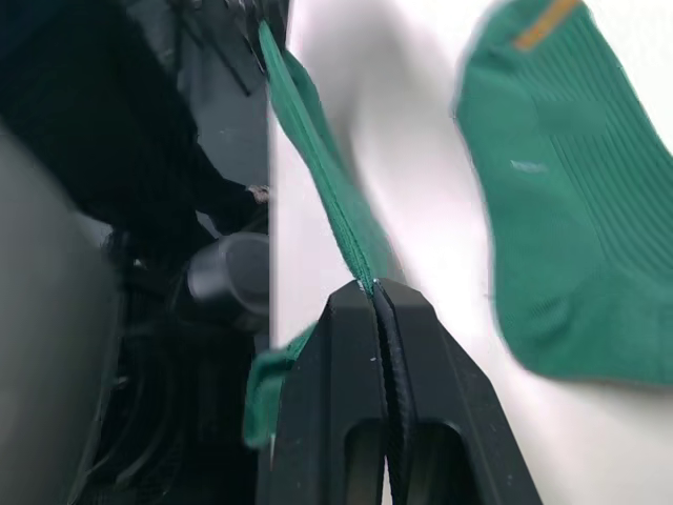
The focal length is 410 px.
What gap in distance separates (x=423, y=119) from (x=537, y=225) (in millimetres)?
98

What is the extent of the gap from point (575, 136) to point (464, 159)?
53 mm

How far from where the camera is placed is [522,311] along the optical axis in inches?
6.68

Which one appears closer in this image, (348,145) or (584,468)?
(584,468)

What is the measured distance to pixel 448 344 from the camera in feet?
0.22

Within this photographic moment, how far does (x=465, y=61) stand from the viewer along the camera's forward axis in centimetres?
24.4

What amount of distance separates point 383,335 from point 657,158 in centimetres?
17.9

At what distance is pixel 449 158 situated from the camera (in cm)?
22.5

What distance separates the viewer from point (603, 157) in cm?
18.8

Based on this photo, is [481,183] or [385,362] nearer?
[385,362]

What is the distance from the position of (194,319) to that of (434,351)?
337 millimetres

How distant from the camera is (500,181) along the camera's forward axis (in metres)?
0.20

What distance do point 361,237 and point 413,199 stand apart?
123mm

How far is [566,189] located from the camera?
0.608ft

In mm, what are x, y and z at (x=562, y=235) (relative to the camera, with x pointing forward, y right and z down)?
(176, 97, -7)

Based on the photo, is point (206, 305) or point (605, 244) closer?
point (605, 244)

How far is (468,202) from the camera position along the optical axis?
0.21 metres

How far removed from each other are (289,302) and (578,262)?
5.40 inches

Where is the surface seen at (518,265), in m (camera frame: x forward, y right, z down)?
(0.178, 0.080, 0.007)

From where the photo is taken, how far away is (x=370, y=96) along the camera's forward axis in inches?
10.52

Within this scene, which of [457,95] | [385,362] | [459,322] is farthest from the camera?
[457,95]

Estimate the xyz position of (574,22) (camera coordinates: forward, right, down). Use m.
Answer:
(0.221, 0.130, -0.124)

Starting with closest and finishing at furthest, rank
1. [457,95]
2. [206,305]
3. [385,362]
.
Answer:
[385,362], [457,95], [206,305]
